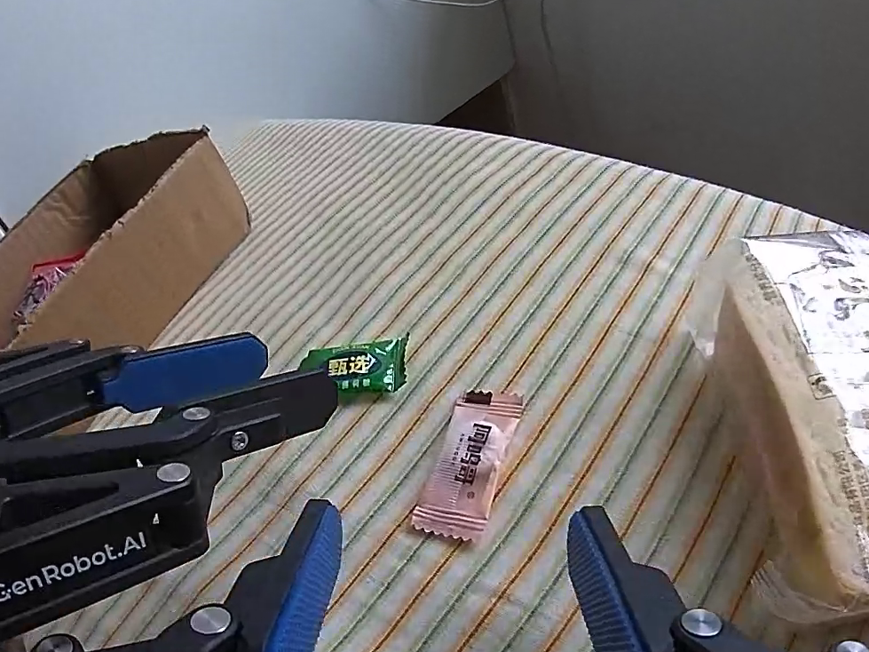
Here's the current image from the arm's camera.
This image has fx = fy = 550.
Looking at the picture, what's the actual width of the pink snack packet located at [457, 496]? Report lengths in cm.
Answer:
around 2.0 cm
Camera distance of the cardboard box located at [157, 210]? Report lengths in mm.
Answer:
around 222 mm
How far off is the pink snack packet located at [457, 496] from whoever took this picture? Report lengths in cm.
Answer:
around 15.6 cm
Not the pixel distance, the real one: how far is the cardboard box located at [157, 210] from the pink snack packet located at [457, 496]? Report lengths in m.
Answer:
around 0.190 m
